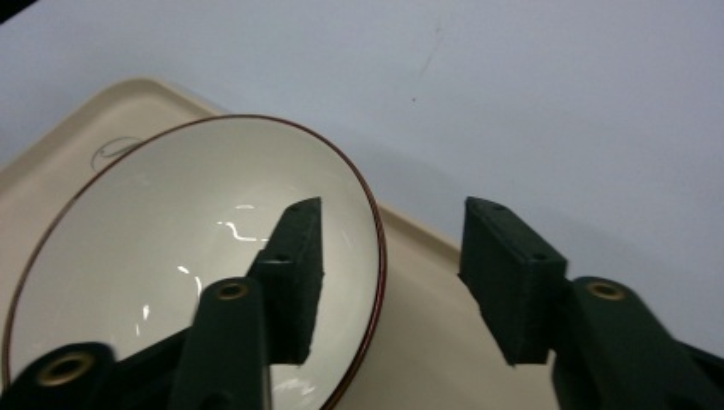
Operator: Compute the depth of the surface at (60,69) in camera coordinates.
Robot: approx. 28.1 cm
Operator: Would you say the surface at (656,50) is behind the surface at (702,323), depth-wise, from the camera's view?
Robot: yes
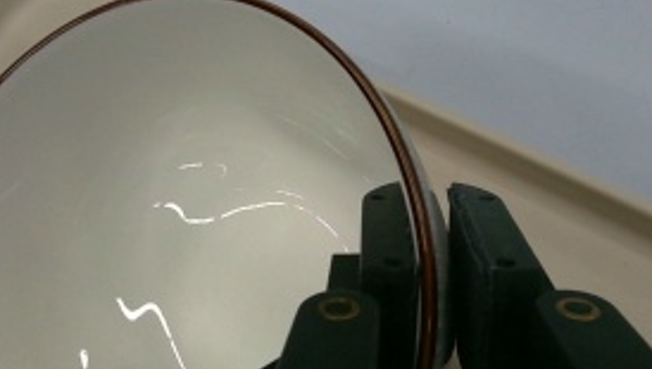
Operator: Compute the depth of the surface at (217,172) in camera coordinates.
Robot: approx. 14.4 cm
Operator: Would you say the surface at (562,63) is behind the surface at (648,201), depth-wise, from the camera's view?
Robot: yes
